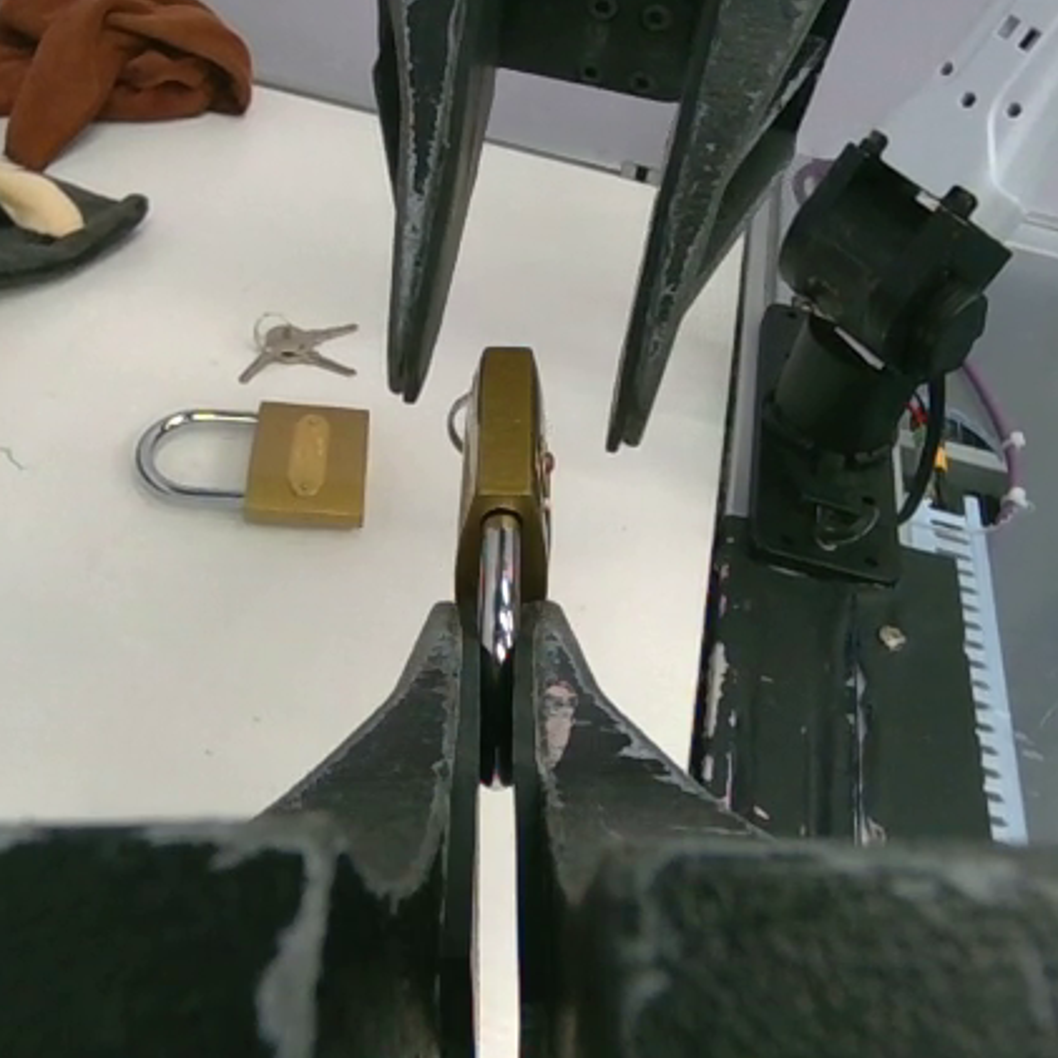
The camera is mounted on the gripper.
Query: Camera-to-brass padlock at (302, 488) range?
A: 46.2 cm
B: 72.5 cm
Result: A
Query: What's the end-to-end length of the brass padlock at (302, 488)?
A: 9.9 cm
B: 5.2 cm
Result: A
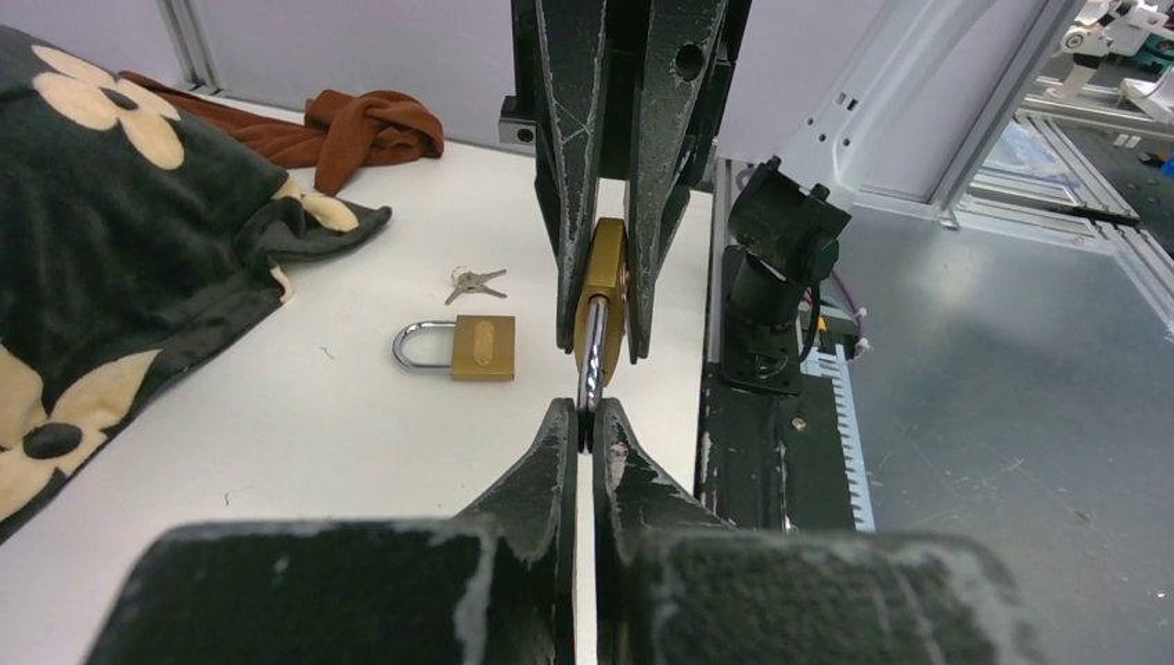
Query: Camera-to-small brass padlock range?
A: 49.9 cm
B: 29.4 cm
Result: A
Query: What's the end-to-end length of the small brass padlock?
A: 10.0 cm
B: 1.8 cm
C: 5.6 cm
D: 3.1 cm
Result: A
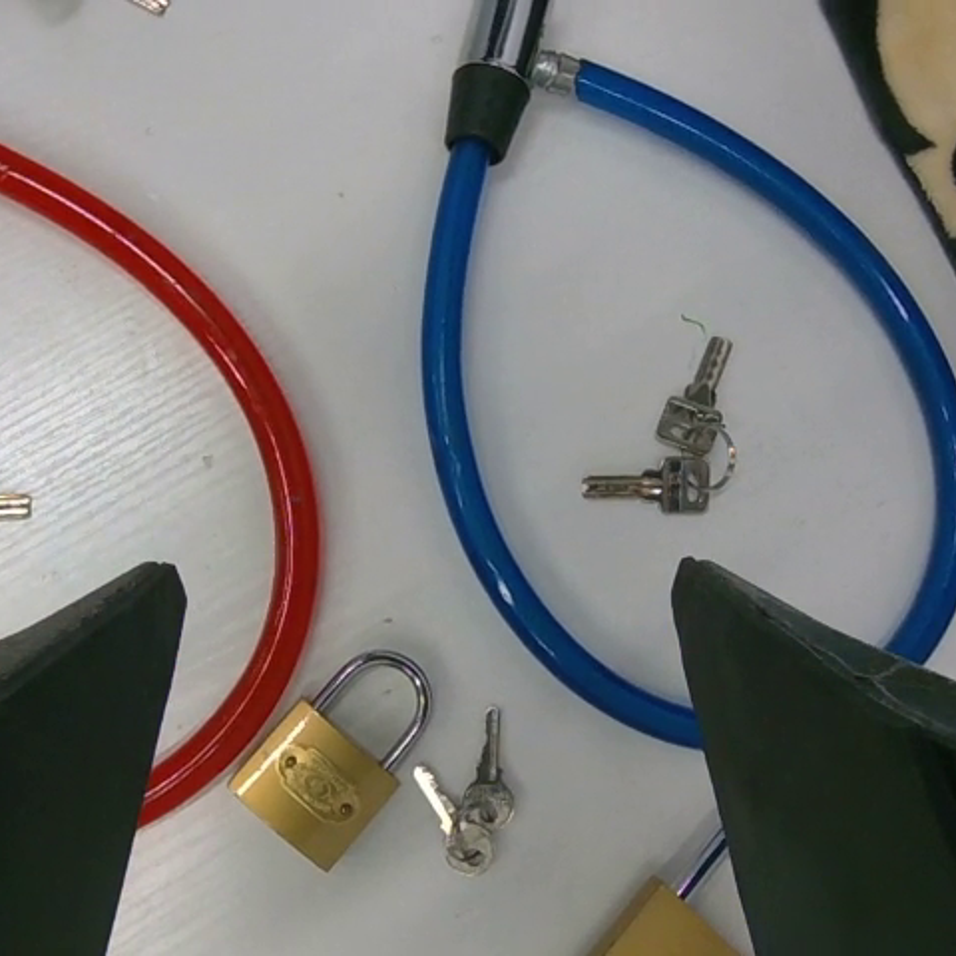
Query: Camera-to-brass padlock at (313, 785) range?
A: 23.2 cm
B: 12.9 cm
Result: A
